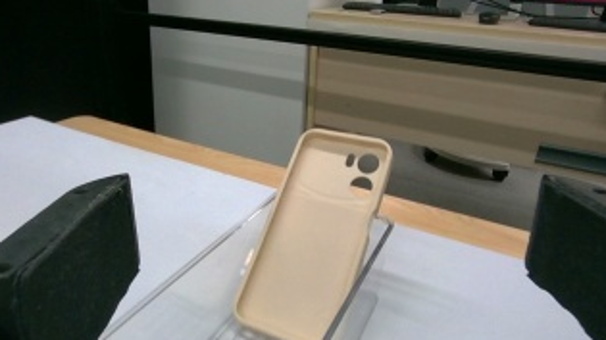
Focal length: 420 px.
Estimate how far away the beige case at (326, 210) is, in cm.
32.3
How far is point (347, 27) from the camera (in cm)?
139.2
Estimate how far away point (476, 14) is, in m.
1.483
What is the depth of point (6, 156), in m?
0.556
